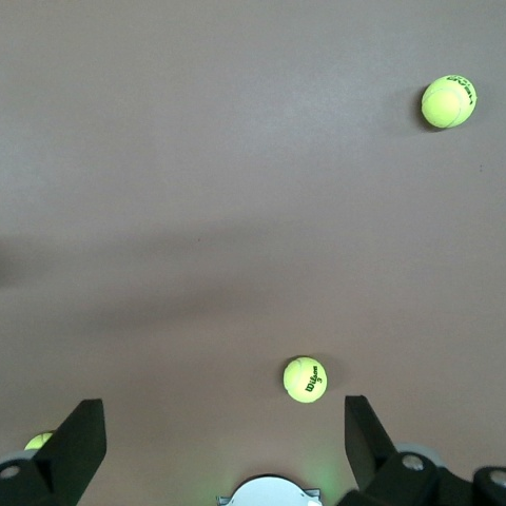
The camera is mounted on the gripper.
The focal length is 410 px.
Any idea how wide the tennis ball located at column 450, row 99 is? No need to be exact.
65 mm
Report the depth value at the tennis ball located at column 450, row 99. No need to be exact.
521 mm
